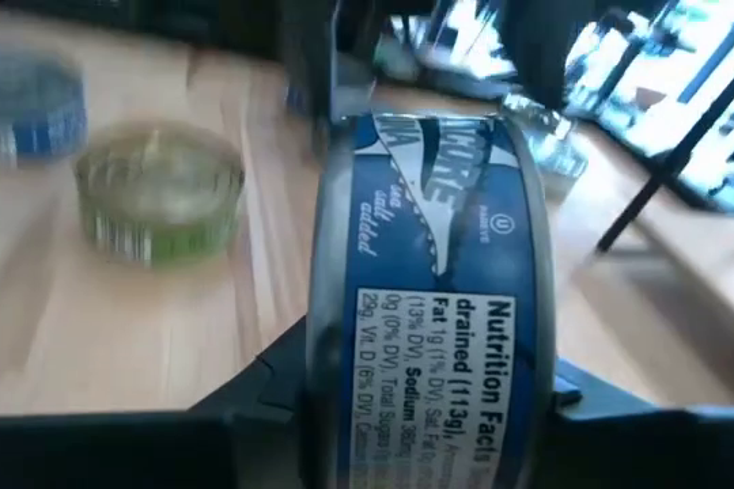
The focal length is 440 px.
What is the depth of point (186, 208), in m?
0.226
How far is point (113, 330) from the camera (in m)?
0.196
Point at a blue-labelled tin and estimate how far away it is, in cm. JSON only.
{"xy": [424, 284], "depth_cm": 6.4}
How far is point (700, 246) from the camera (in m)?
0.335
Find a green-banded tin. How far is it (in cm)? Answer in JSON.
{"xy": [159, 190], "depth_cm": 22.9}
